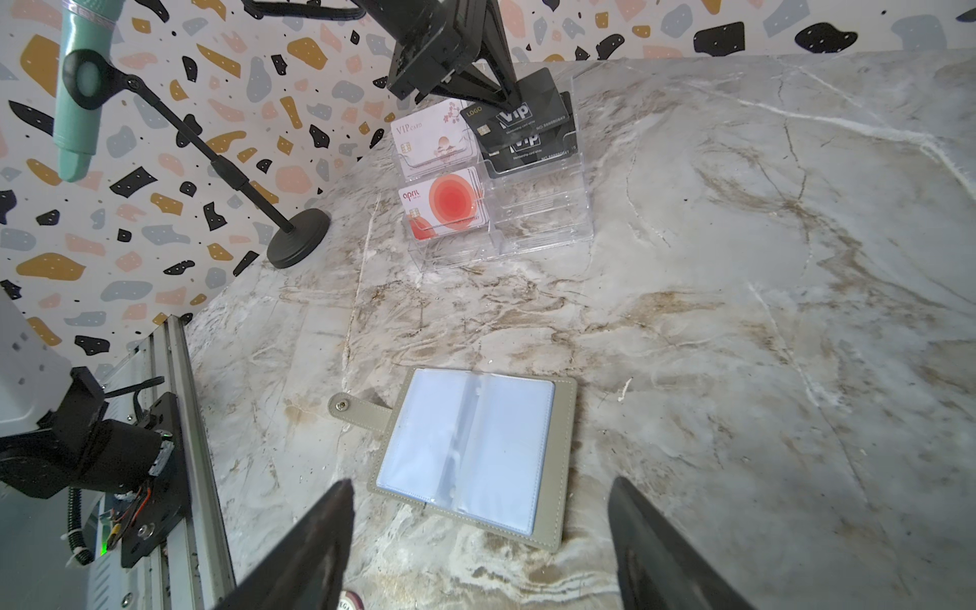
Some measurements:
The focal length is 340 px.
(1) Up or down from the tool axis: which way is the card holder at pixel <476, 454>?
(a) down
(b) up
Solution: (a)
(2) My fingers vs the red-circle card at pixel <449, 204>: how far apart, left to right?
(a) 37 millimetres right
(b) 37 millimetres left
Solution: (b)
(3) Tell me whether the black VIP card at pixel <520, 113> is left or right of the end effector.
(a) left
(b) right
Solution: (b)
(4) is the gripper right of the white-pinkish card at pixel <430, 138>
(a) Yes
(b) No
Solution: (a)
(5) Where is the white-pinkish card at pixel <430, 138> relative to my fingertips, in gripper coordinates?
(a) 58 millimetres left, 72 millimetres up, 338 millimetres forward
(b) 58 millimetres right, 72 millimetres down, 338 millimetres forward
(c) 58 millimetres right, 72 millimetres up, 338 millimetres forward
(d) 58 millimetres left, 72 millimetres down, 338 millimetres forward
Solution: (a)
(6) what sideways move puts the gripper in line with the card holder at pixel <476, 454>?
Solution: 5 millimetres left
